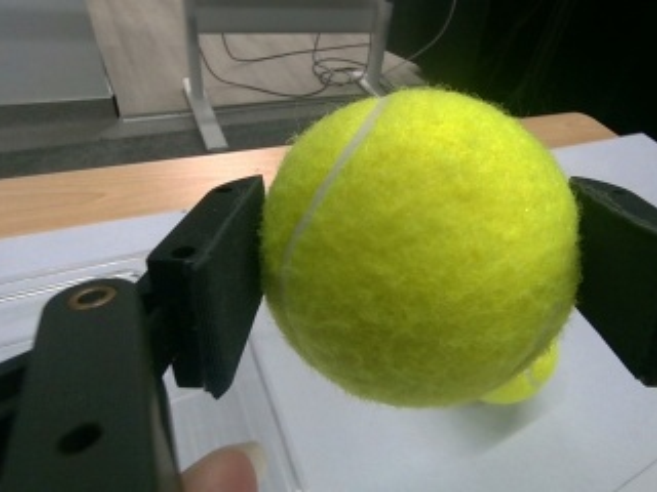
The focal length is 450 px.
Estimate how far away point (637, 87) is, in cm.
128.3
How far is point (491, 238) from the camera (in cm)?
8.1
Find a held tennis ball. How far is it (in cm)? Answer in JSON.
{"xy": [419, 247], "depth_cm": 7.9}
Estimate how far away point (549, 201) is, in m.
0.09
